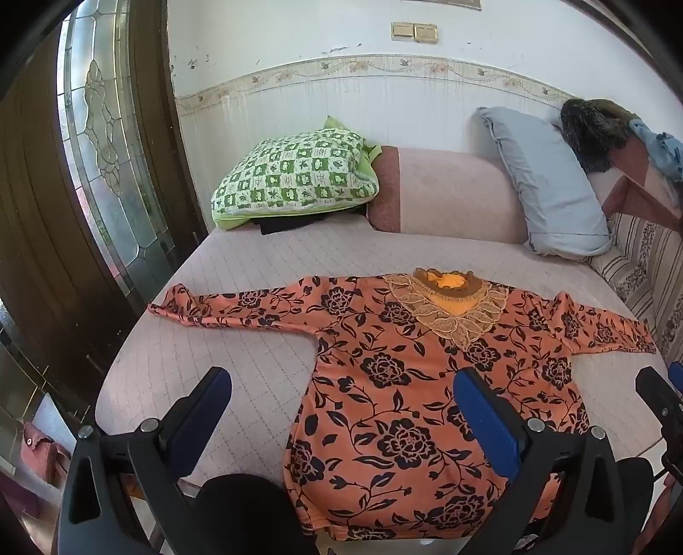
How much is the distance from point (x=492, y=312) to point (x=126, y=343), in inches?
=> 30.6 inches.
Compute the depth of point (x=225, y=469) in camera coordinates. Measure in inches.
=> 10.1 inches.
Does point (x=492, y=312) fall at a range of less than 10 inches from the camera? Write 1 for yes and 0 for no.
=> 0
